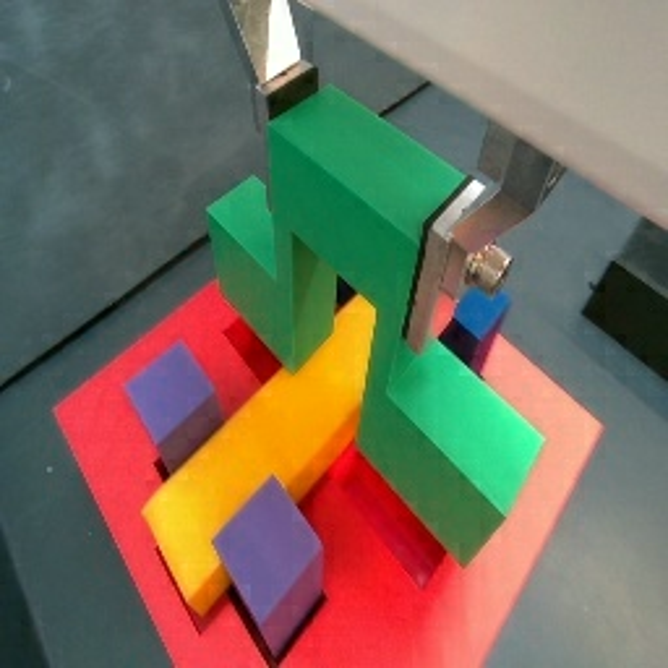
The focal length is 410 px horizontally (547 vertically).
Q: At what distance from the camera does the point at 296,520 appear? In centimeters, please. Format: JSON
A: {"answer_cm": 15}
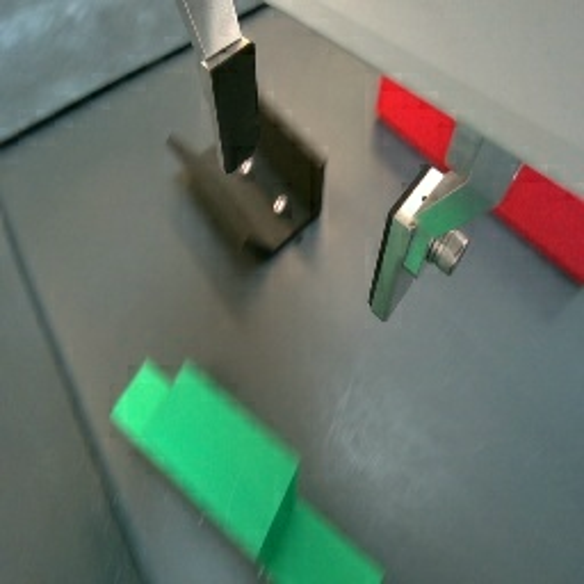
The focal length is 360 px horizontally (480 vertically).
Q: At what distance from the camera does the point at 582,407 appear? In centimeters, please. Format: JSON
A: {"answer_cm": 25}
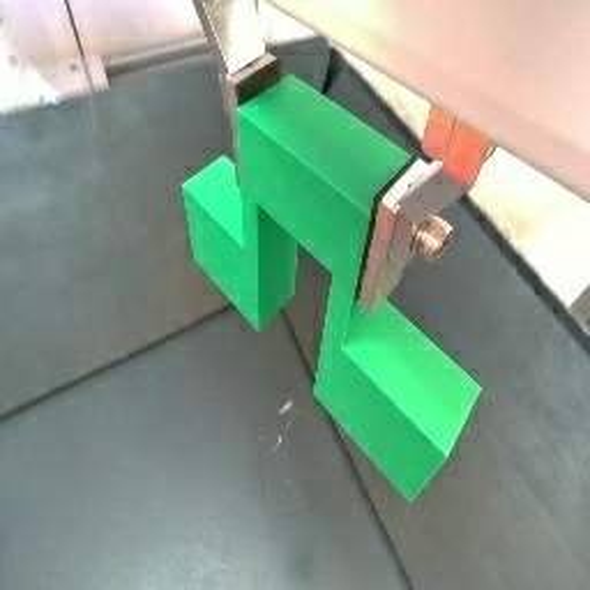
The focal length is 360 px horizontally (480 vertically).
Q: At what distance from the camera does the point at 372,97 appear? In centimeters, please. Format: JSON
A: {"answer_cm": 42}
